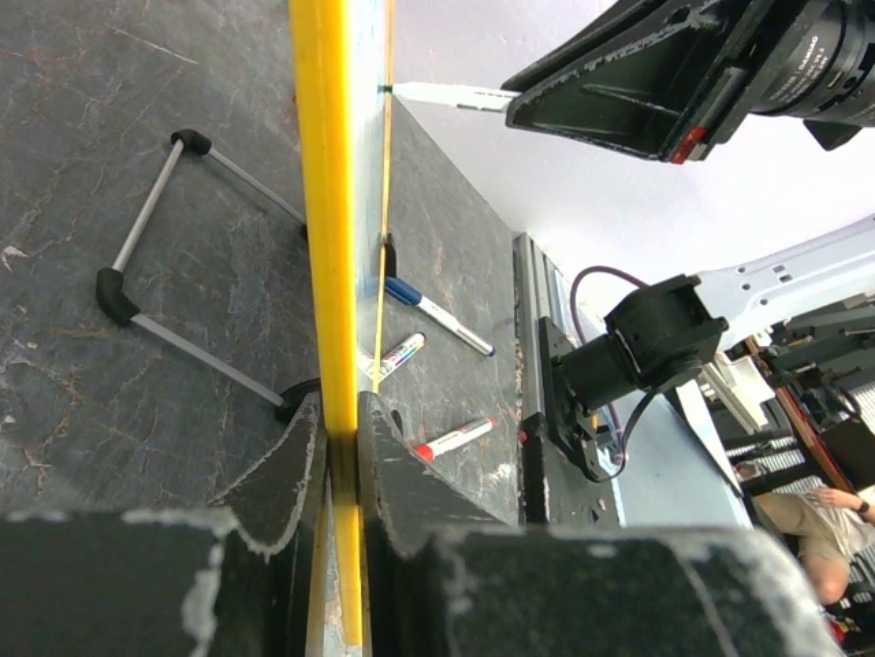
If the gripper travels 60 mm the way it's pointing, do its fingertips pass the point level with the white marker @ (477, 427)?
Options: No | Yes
No
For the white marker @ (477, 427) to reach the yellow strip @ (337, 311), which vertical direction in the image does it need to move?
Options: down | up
up
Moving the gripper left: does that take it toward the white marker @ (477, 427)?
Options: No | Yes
No
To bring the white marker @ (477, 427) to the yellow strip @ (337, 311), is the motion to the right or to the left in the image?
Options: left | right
left
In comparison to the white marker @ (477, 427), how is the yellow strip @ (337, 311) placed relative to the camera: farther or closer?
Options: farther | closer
closer
